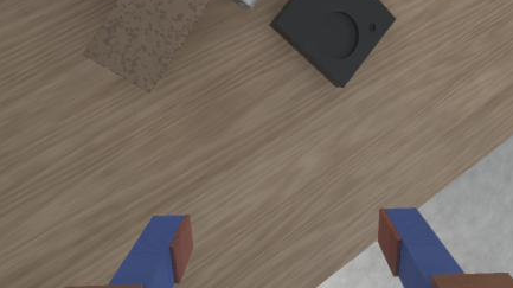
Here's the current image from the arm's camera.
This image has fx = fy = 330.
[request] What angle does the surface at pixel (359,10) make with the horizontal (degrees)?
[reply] Roughly 0 degrees
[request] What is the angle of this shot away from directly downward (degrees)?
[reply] Roughly 19 degrees
